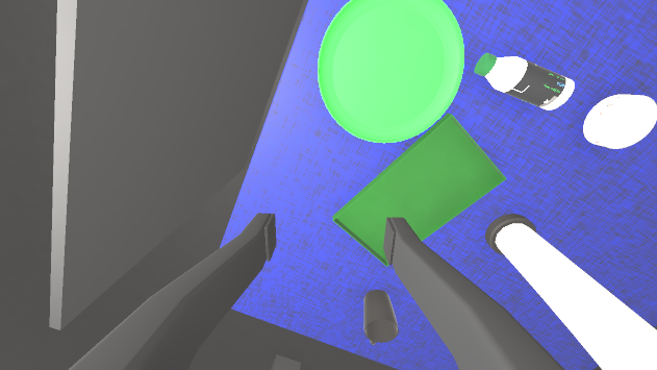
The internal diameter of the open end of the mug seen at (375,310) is 6.9 cm.
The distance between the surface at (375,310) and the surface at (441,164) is 33.8 cm.
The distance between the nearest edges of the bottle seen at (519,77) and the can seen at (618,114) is 8.2 cm.
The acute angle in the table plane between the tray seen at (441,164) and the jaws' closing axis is 48 deg.
